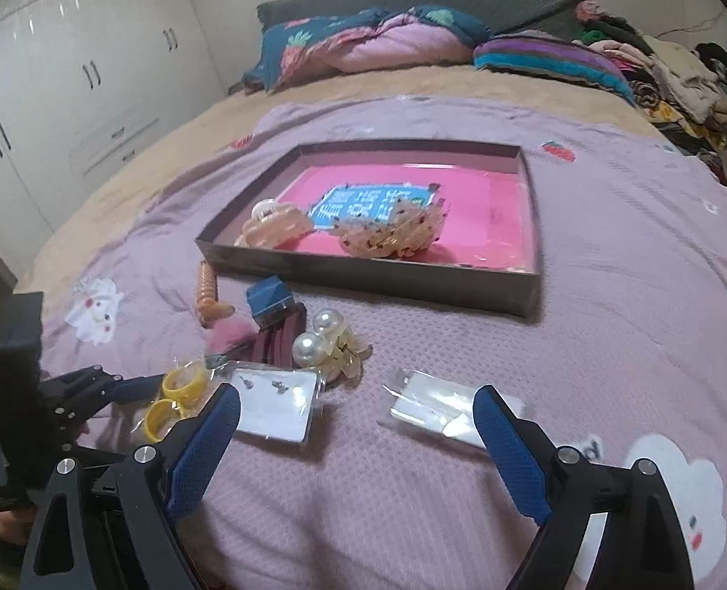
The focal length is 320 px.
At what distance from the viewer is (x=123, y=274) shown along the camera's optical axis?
344 millimetres

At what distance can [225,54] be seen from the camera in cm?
199.3

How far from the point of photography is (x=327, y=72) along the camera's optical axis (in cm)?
112.7

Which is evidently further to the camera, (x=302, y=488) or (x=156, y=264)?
(x=156, y=264)

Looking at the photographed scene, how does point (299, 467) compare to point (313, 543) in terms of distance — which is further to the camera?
point (299, 467)

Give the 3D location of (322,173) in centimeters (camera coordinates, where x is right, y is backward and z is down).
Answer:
(-5.5, -40.9, -16.7)

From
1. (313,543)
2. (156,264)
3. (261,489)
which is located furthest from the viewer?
(156,264)

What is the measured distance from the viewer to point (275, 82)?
1138mm

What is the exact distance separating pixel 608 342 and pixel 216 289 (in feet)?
1.083

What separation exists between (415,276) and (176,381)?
0.651 feet

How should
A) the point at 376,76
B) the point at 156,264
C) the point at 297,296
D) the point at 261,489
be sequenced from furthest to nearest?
the point at 376,76, the point at 156,264, the point at 297,296, the point at 261,489

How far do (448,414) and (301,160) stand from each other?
1.296 feet

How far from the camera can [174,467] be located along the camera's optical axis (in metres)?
0.063

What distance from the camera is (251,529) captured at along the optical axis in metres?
0.139

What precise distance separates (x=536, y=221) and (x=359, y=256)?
14.2cm

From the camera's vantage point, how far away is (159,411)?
18.5cm

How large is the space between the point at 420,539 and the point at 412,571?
0.019m

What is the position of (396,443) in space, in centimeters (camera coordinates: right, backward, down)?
(1.9, -16.3, 8.3)

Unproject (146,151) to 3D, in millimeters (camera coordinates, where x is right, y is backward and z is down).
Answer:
(-955, -1054, -646)

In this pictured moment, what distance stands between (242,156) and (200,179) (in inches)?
4.19

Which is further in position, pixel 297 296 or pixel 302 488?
pixel 297 296

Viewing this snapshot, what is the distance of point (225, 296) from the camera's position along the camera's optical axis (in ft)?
0.898

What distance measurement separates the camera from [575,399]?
0.507 ft
